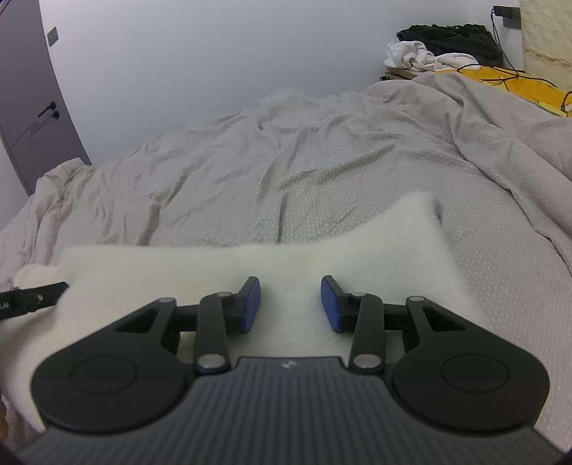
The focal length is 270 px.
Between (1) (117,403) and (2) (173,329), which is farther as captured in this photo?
(2) (173,329)

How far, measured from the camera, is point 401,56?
2.339 feet

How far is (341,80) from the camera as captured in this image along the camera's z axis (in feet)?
2.958

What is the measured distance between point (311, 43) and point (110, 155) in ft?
3.589

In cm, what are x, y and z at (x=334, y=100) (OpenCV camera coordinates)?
(9.1, -27.1, 53.3)

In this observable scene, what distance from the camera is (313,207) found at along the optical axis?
0.942 feet

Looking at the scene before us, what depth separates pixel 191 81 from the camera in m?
0.920

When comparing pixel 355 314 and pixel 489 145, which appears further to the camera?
pixel 489 145

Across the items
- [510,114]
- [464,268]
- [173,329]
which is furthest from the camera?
[510,114]

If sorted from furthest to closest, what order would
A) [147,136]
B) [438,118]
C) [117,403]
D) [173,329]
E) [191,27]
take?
1. [147,136]
2. [191,27]
3. [438,118]
4. [173,329]
5. [117,403]

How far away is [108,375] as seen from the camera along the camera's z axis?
0.044 meters

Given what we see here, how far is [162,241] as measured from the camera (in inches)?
11.96

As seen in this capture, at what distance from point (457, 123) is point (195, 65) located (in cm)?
97.1

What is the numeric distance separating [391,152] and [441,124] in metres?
0.119

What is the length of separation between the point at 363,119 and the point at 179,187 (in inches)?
12.56

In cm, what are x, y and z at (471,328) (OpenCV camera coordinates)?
(5.4, 3.1, 6.3)

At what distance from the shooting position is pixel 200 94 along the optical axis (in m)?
0.954

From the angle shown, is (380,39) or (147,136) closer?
(380,39)

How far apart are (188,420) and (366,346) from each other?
4.8cm

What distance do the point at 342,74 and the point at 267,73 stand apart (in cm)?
28.4

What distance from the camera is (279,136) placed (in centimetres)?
45.1

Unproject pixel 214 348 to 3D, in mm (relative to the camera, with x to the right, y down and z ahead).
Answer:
(-20, 32, 63)

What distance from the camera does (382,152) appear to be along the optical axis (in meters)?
0.340
